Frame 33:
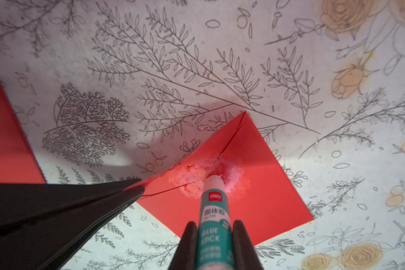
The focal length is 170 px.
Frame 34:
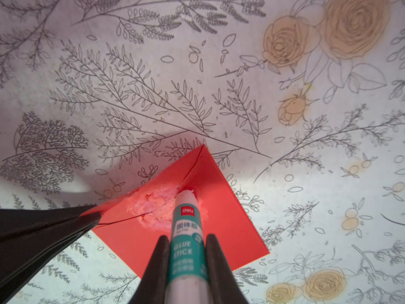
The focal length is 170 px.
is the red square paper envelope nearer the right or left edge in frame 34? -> left
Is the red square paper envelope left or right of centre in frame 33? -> right
